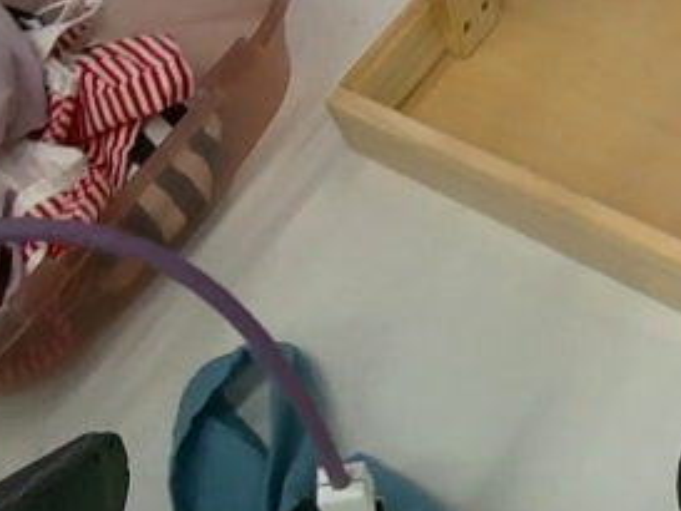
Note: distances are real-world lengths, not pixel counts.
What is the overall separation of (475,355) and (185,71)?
0.289 m

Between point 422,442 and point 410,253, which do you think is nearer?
point 422,442

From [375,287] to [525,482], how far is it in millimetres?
165

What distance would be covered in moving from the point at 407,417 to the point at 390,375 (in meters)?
0.031

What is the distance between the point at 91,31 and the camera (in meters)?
0.770

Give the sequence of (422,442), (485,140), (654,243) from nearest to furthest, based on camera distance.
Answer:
(654,243) → (422,442) → (485,140)

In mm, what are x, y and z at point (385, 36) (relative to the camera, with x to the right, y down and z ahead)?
(31, -146, 666)

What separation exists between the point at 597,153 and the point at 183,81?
290 mm

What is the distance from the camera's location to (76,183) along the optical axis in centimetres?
63.4

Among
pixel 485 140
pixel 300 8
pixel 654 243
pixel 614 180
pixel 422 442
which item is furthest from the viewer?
pixel 300 8

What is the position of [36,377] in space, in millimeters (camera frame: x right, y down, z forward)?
(-201, 82, 660)

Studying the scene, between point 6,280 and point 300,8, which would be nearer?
point 6,280

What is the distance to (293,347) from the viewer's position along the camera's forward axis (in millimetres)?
620

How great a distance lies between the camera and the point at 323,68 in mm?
748

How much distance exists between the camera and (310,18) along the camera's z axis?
78.1cm

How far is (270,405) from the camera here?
60.2 cm

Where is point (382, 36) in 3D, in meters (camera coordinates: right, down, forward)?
(0.029, -0.146, 0.666)

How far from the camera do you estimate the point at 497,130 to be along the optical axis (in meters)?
0.651

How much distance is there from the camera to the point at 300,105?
0.735 meters

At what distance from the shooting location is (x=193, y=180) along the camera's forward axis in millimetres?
664

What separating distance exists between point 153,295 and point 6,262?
0.336 ft
